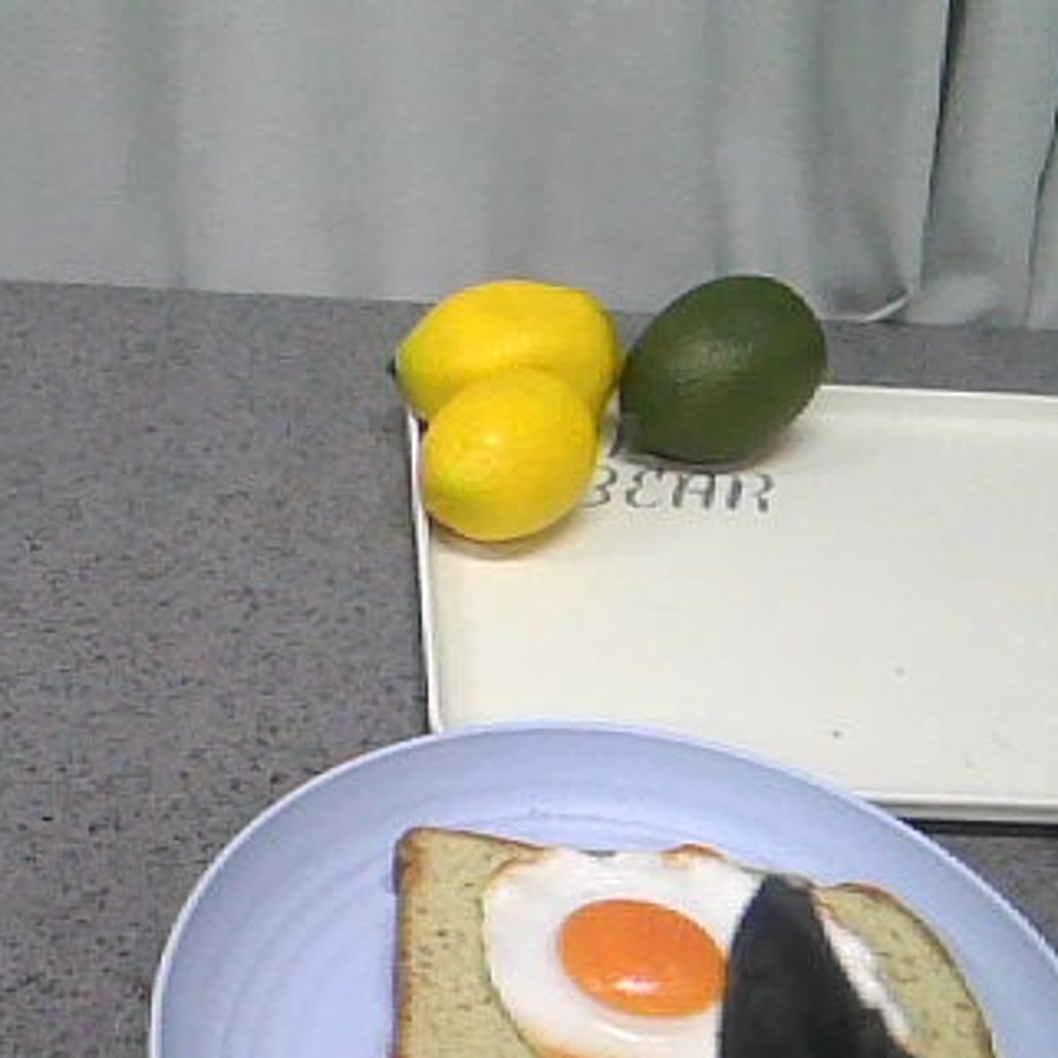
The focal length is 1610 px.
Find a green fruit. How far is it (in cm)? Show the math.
Location: (730, 360)
Edges: (642, 450), (796, 296)
Size in pixels = sqrt((796 - 642)^2 + (450 - 296)^2) = 218 px
Real size: about 8.0 cm
Depth = focal length * real size / size in pixels = 1610 * 8.0 / 218 = 59.1 cm
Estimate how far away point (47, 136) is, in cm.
70.3
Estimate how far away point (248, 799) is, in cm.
47.6
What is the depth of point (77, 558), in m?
0.570
